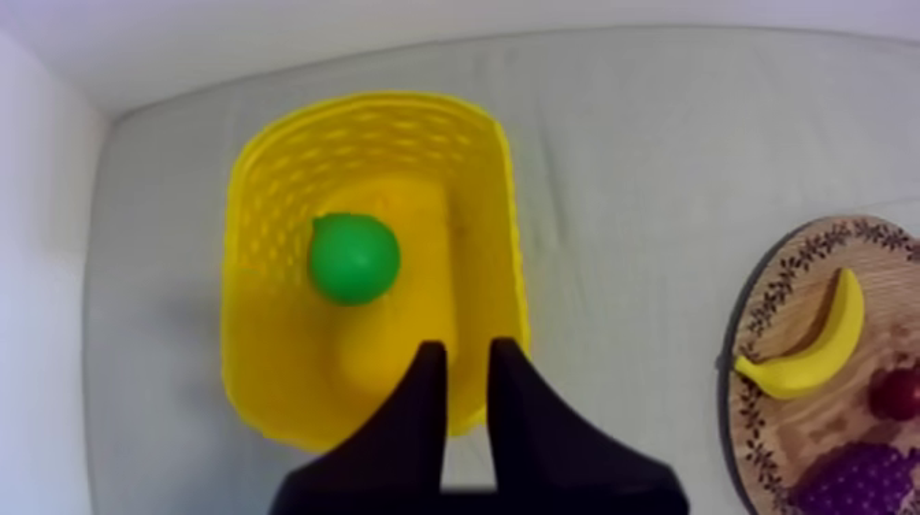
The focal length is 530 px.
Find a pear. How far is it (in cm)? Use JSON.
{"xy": [352, 258], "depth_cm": 36.7}
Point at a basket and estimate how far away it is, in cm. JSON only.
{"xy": [256, 302], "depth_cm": 34.1}
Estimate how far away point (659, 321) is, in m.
0.411
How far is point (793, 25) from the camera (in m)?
0.478
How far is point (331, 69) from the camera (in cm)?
50.2
